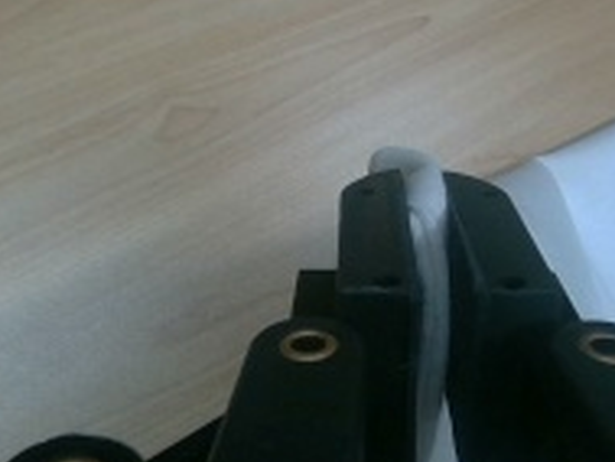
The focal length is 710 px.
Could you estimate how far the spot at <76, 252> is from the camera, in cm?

about 20.0 cm

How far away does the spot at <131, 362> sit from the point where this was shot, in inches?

about 7.5 in

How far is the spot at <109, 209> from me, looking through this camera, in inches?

about 8.2 in

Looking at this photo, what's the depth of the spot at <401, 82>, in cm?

about 24.5 cm

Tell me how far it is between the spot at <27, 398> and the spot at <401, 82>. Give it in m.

about 0.152 m

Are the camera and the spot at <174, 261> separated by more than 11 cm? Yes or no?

yes

